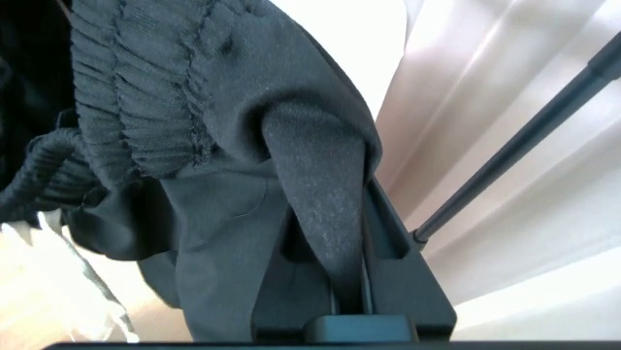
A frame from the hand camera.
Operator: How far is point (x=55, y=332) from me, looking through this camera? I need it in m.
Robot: 0.97
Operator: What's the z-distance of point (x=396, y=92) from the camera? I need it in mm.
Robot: 572
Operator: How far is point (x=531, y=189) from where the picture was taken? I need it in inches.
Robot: 20
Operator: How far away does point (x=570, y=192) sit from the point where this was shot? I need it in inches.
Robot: 18
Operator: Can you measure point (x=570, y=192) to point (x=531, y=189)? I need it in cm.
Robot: 6
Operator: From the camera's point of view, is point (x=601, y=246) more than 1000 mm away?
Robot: No.
